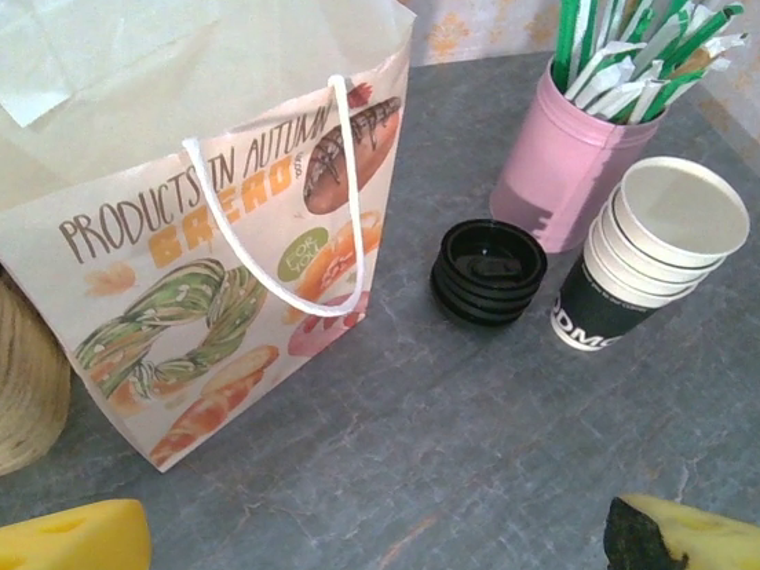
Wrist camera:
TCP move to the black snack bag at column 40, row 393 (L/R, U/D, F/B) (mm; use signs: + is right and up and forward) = black snack bag not visible
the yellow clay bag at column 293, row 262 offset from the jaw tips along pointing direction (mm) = not in frame
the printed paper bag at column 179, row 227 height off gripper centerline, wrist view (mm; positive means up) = +12
